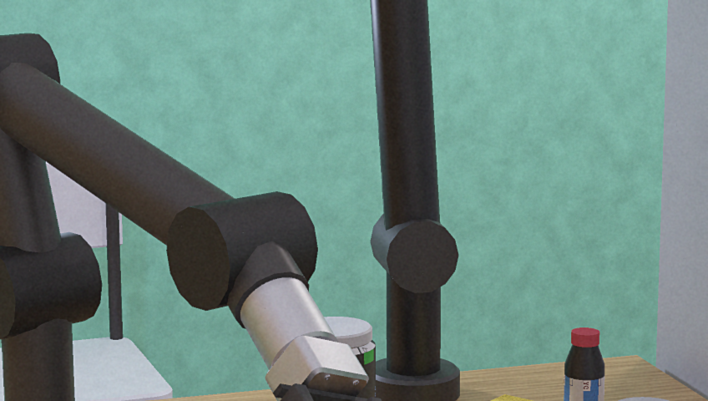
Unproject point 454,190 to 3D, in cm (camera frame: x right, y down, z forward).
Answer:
(25.8, -2.7, 433.6)

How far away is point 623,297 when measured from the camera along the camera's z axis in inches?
179.96

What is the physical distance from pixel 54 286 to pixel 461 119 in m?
2.68

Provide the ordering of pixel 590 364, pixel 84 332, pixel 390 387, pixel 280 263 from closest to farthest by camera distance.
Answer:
1. pixel 280 263
2. pixel 590 364
3. pixel 390 387
4. pixel 84 332

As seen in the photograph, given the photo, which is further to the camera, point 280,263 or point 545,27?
point 545,27

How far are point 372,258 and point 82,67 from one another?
0.89 metres

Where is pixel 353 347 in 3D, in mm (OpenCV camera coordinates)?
(0, 150, 1735)

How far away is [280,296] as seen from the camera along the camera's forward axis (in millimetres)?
1473

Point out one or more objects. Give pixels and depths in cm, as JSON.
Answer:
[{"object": "bottle", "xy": [584, 367], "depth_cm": 178.7}]

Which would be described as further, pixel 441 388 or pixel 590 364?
pixel 441 388

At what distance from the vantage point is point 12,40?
68.43 inches

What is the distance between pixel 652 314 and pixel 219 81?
1.40m

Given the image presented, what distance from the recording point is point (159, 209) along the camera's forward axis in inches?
61.69

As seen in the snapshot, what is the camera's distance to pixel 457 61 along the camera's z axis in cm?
427.1

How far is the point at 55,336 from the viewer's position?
1.73m

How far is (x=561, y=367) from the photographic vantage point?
2.07 meters

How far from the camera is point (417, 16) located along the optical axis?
1842 millimetres

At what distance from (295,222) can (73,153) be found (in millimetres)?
244
